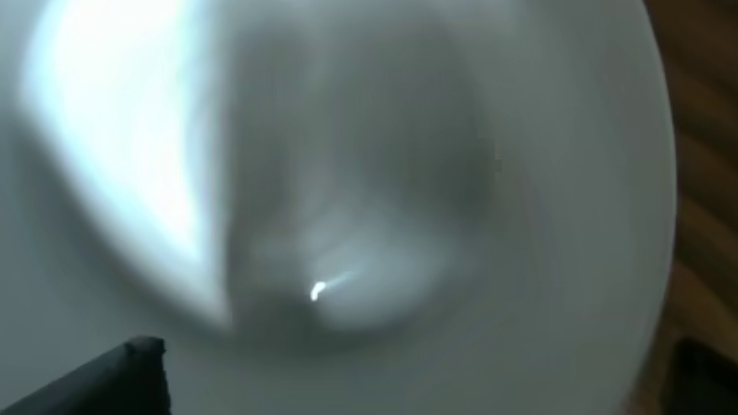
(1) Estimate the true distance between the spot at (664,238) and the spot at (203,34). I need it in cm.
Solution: Around 9.7 cm.
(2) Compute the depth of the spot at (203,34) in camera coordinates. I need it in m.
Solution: Around 0.110 m.
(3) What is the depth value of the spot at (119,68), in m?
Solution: Around 0.114 m.
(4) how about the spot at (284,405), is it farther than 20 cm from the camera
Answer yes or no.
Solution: No.
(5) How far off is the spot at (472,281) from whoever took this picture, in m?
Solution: Around 0.116 m.
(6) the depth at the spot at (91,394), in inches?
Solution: Around 3.2 in.
